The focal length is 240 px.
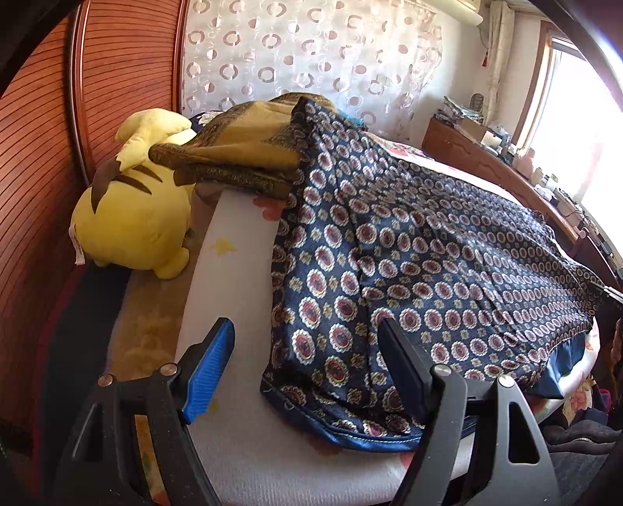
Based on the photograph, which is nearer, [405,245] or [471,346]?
[471,346]

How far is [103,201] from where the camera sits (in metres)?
0.244

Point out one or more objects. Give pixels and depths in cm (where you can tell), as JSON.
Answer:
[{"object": "yellow plush toy", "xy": [132, 217], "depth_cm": 27.3}, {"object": "wooden wardrobe", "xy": [46, 175]}, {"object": "patterned garment", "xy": [409, 272], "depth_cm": 15.7}, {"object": "folded brown-gold cloth", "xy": [241, 155], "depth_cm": 18.6}]

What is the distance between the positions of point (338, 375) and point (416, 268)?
3.85 inches

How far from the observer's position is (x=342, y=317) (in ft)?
0.414

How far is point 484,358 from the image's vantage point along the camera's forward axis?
0.119 meters

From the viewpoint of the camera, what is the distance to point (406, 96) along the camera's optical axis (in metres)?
1.593

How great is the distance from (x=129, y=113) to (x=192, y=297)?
0.803m

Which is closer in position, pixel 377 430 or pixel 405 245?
pixel 377 430

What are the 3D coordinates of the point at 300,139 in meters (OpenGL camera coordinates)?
(-0.005, 0.111, -0.200)

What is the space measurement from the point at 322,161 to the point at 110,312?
366 millimetres

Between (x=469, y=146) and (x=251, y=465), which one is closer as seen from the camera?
(x=251, y=465)

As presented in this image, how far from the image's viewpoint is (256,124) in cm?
22.4

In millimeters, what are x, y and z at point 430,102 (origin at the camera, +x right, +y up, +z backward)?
(1127, 1447, -1626)

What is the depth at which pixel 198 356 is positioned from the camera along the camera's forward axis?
0.080 m

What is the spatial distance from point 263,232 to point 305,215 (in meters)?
0.043

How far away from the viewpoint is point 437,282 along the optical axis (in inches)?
6.06

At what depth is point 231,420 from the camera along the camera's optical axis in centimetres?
9.0
